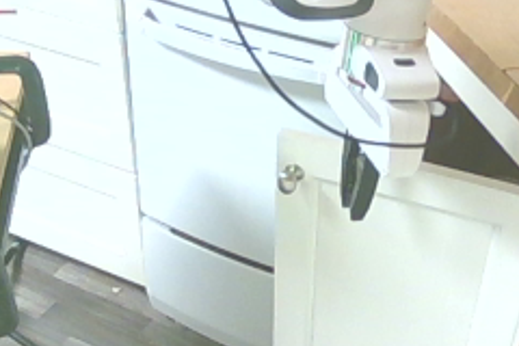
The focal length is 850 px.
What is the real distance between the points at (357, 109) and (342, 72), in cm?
6.5
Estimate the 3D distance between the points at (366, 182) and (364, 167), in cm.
2.3
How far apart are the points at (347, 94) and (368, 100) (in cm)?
5.5
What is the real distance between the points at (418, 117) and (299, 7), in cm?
15.6
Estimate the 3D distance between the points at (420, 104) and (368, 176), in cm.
12.6
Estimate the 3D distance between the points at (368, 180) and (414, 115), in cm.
12.8
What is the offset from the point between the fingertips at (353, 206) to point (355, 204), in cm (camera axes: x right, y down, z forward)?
0.1, -0.2, -2.5
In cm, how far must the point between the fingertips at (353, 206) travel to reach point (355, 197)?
3.3
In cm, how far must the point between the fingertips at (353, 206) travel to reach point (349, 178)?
3.4
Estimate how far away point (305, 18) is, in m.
0.817
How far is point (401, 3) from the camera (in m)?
0.822
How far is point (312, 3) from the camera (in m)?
0.798
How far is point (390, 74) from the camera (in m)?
0.819
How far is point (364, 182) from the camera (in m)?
0.938
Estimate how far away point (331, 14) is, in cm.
80.8
